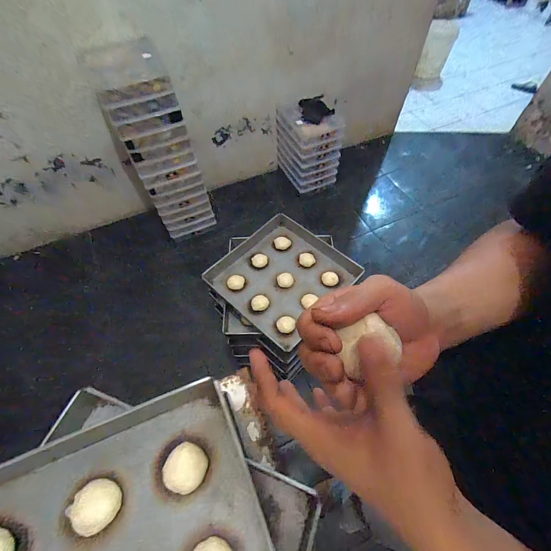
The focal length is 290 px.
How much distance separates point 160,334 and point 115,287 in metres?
0.396

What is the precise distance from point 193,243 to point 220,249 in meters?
0.186

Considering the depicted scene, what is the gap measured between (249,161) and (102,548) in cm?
204.8

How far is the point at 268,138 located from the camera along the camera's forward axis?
197.8 centimetres

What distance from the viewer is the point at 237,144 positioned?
6.313ft

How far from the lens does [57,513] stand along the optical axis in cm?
39.1

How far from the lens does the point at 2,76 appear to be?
3.839 feet

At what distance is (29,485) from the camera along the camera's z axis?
0.405m

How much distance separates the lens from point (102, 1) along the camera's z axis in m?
0.961

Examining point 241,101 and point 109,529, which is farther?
point 241,101

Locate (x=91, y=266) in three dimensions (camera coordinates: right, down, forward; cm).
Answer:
(-109.2, -5.5, 175.7)

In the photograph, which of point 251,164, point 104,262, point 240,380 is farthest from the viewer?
point 251,164

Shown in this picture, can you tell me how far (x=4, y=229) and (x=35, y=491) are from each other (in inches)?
70.12

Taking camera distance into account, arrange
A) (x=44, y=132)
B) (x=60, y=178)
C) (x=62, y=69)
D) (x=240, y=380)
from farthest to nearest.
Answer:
(x=60, y=178), (x=44, y=132), (x=62, y=69), (x=240, y=380)

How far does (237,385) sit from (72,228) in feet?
5.978

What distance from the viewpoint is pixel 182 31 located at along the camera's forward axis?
120.1 centimetres

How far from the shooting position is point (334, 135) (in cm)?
162.7

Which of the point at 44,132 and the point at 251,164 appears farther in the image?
the point at 251,164

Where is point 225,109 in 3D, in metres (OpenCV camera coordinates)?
(-0.276, -0.928, 1.632)

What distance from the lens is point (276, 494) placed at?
448mm

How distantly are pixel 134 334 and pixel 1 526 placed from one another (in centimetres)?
138.7

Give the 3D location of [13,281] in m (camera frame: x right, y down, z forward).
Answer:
(-1.425, 0.030, 1.619)

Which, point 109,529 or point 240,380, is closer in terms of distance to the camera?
point 109,529
